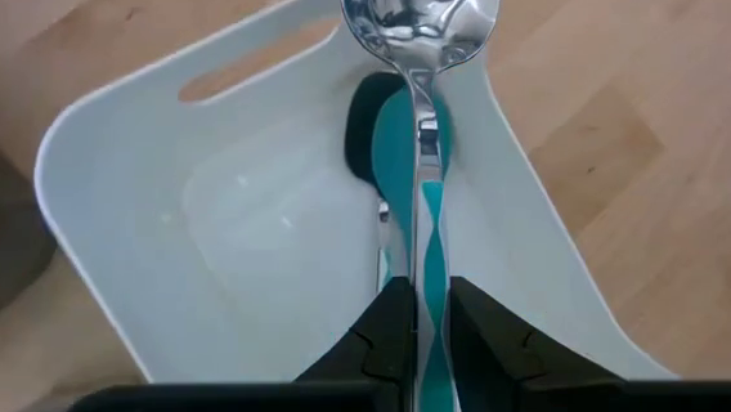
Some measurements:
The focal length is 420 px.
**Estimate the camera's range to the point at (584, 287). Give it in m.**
The depth is 0.204 meters.

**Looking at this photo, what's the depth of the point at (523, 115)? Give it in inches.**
The camera is 8.2 inches from the point at (523, 115).

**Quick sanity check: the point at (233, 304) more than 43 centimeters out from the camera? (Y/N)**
N

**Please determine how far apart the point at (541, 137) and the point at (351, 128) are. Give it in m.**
That's roughly 0.097 meters.

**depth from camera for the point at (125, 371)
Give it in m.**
It's 0.182 meters away.

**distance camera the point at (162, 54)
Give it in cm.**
19.2 centimeters, roughly.

